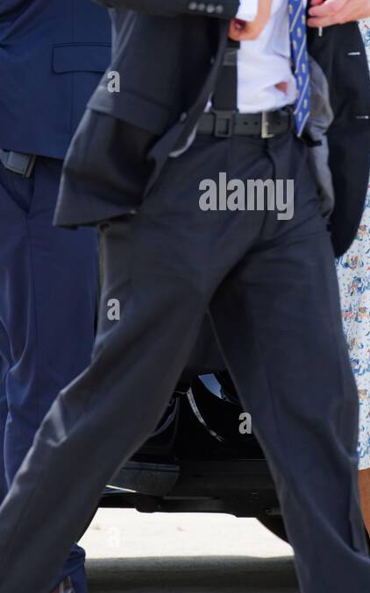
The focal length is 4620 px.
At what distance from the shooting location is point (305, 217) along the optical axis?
8.29 metres

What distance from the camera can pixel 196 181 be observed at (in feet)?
26.5

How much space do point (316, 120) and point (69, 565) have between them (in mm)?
1866

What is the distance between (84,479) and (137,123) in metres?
0.63

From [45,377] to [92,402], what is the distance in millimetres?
1710

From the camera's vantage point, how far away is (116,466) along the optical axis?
8.15m

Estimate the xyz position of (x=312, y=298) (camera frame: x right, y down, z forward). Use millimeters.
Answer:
(227, 3, 8217)

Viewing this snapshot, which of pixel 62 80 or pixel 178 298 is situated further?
pixel 62 80

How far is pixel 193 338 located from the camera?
819 centimetres

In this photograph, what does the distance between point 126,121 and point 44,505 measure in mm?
694

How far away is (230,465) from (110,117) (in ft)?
8.87

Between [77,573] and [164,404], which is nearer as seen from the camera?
[164,404]

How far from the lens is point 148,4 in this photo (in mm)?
7804

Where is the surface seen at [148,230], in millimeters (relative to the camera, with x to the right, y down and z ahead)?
(-64, -115, 8118)

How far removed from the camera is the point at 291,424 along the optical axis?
8135 mm

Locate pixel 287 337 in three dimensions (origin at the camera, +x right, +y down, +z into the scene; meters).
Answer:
(0.18, 0.07, 8.17)

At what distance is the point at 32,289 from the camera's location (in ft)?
32.1

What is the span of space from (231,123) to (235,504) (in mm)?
2911

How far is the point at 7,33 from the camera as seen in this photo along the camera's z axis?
9.77 m

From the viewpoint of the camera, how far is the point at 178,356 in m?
8.13

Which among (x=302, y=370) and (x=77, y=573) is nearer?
(x=302, y=370)
